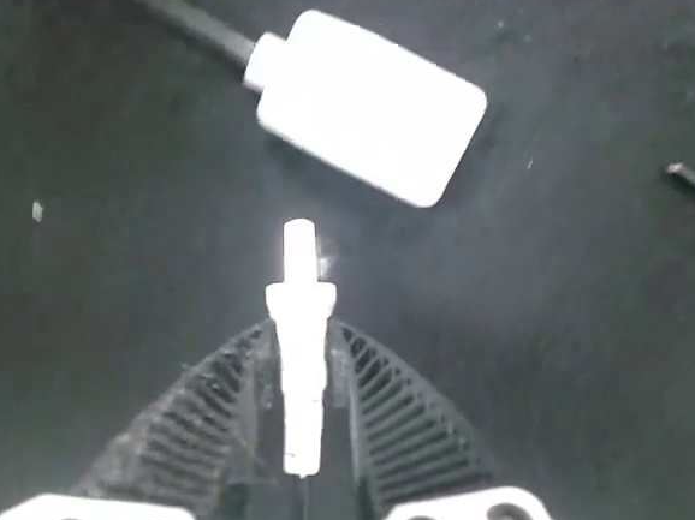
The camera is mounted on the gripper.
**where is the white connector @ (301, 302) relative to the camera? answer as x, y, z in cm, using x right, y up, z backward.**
[-0.7, -0.8, -12.3]

